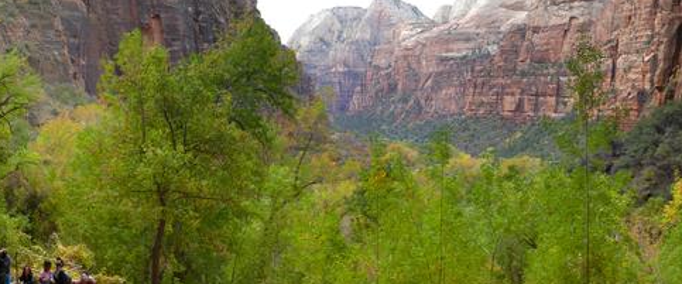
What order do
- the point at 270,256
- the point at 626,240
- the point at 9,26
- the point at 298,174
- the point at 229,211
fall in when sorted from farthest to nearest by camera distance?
the point at 9,26
the point at 298,174
the point at 270,256
the point at 229,211
the point at 626,240

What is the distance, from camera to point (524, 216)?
898 inches

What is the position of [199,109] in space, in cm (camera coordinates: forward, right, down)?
(1855, -357, -88)

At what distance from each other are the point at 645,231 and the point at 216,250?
26603mm

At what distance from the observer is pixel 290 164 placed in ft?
111

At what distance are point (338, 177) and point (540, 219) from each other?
27351mm

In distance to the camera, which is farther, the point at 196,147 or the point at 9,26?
the point at 9,26

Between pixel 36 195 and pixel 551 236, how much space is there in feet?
75.6

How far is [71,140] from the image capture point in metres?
37.3

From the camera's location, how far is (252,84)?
21.4 metres

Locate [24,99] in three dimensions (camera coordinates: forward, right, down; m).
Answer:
(28.34, -11.84, -1.70)

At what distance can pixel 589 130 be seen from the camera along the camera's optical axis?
14763 mm

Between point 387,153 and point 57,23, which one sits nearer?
point 387,153

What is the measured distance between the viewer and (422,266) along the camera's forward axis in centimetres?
1800

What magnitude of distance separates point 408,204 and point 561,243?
616 cm

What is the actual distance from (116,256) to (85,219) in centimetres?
137

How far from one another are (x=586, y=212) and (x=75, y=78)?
64835 mm

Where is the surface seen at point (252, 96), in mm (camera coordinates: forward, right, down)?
(21381, -2607, -1401)

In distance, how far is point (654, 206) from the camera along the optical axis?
42.2m

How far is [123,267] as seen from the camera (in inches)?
812

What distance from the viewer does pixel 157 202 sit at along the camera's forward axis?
1818 centimetres

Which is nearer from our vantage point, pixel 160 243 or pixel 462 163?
pixel 160 243

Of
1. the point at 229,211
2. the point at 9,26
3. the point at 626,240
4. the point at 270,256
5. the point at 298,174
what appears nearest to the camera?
the point at 626,240
